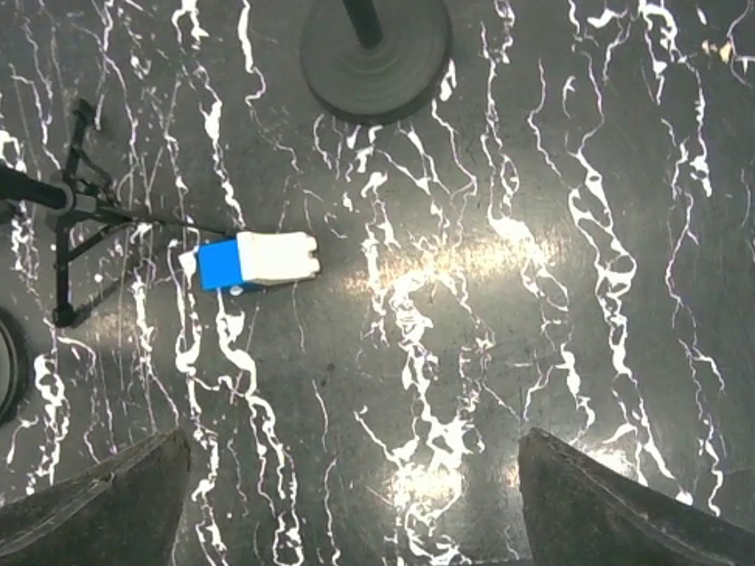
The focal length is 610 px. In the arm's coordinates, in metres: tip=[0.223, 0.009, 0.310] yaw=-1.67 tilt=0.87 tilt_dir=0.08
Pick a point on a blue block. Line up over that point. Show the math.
Blue block: at (219, 263)
Spot straight below the gripper: (442, 384)
Error right in the image ≈ -0.155 m
Error up in the image ≈ 0.086 m
Image right, in the arm's axes = (cos(yaw), sin(yaw)) = (cos(-1.67), sin(-1.67)) = (-0.099, -0.995)
Image up, in the arm's axes = (-sin(yaw), cos(yaw)) = (0.995, -0.099)
Move = error right × image right + error up × image up = -0.155 × (-0.099, -0.995) + 0.086 × (0.995, -0.099) = (0.101, 0.146) m
New position = tip + move = (0.223, 0.009) + (0.101, 0.146) = (0.324, 0.155) m
Distance to move = √(0.101² + 0.146²) = 0.178 m
Lined up already (within 0.02 m)? 0.178 ≥ 0.02, so no
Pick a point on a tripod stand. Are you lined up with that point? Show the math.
Tripod stand: at (73, 199)
Spot straight below the gripper: (442, 384)
Error right in the image ≈ -0.233 m
Error up in the image ≈ 0.122 m
Image right, in the arm's axes = (cos(yaw), sin(yaw)) = (cos(-1.67), sin(-1.67)) = (-0.099, -0.995)
Image up, in the arm's axes = (-sin(yaw), cos(yaw)) = (0.995, -0.099)
Move = error right × image right + error up × image up = -0.233 × (-0.099, -0.995) + 0.122 × (0.995, -0.099) = (0.144, 0.220) m
New position = tip + move = (0.223, 0.009) + (0.144, 0.220) = (0.367, 0.229) m
Distance to move = √(0.144² + 0.220²) = 0.263 m
Lined up (within 0.02 m)? 0.263 ≥ 0.02, so no
